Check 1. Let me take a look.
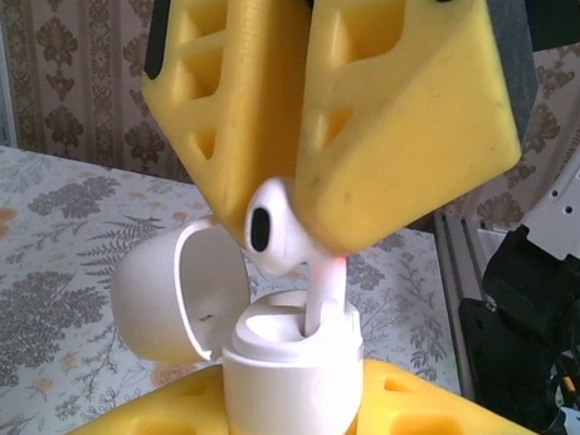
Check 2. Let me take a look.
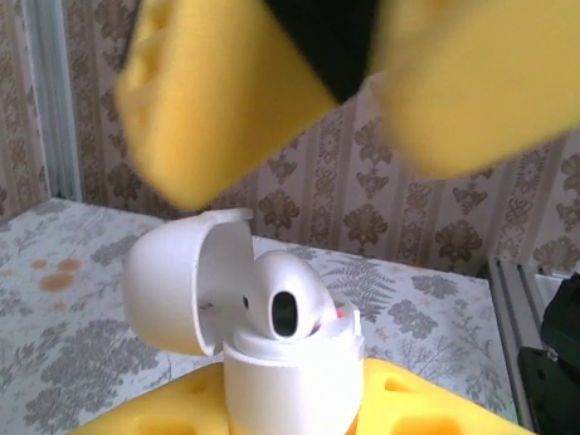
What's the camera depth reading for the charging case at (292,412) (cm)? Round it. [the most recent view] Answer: Looks like 6 cm.
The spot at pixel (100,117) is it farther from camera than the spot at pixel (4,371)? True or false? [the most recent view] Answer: true
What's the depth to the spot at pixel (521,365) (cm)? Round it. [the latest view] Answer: Depth: 52 cm.
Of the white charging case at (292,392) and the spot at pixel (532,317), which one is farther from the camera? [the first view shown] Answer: That would be the spot at pixel (532,317).
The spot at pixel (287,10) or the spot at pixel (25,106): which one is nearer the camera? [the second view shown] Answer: The spot at pixel (287,10), by the look of it.
